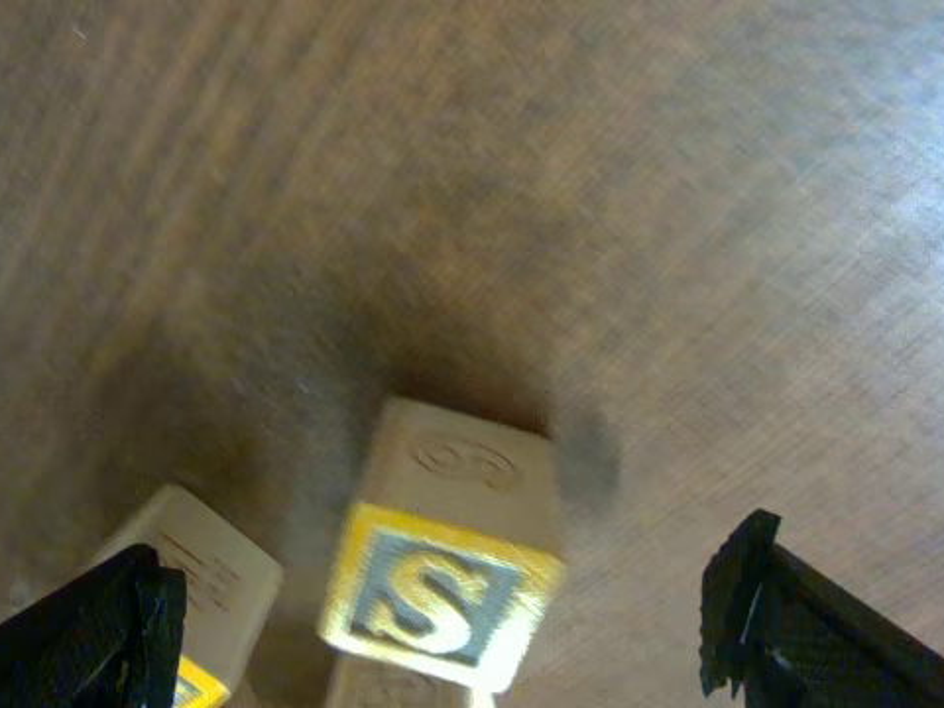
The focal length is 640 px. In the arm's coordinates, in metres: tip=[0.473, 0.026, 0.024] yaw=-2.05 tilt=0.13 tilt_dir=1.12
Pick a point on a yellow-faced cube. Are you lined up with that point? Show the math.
Yellow-faced cube: at (447, 571)
Where the gripper would land: (412, 584)
Error right in the image ≈ 0.005 m
Error up in the image ≈ 0.003 m
Image right, in the arm's axes = (cos(yaw), sin(yaw)) = (cos(-2.05), sin(-2.05)) = (-0.461, -0.887)
Image up, in the arm's axes = (-sin(yaw), cos(yaw)) = (0.887, -0.461)
Move = error right * image right + error up * image up = 0.005 * (-0.461, -0.887) + 0.003 * (0.887, -0.461) = (0.000, -0.006) m
Target = tip + move = (0.473, 0.026) + (0.000, -0.006) = (0.473, 0.020) m
Length of the move = sqrt(0.000^2 + (-0.006)^2) = 0.006 m
Lined up (within 0.02 m)? 0.006 < 0.02, so yes
